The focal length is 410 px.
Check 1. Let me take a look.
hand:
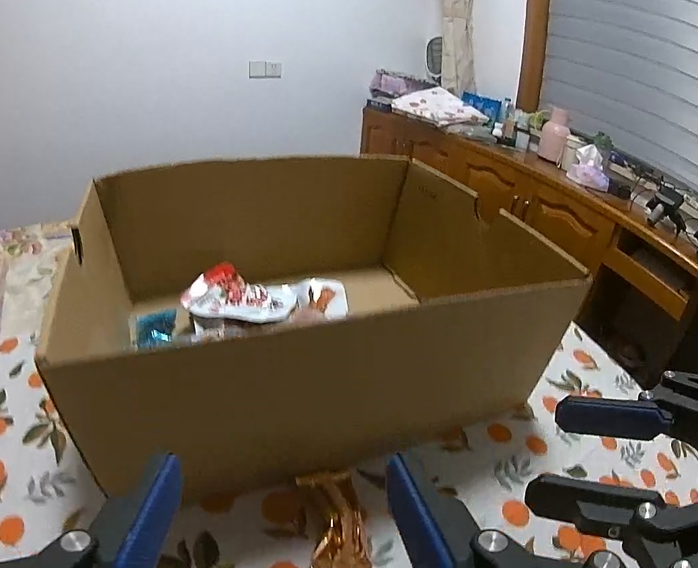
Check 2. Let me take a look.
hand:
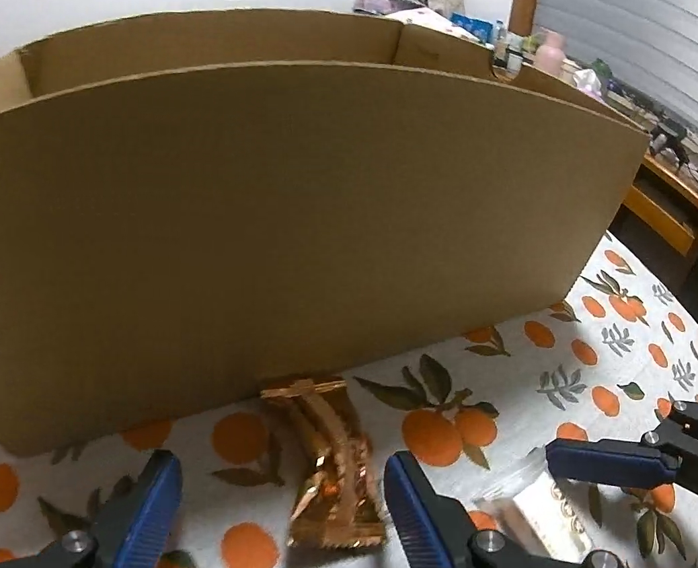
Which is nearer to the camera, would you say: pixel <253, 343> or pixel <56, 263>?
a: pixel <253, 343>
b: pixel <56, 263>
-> b
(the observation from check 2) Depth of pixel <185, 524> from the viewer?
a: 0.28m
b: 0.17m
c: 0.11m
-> c
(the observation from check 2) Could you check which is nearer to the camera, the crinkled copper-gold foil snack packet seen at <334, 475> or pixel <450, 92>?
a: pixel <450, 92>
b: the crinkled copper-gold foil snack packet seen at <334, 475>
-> a
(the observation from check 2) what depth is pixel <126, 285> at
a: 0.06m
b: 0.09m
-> b
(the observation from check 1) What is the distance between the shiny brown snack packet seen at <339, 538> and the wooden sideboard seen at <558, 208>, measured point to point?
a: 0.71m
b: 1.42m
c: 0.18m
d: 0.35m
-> b
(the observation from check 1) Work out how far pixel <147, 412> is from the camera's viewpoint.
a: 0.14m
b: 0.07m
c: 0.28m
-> a
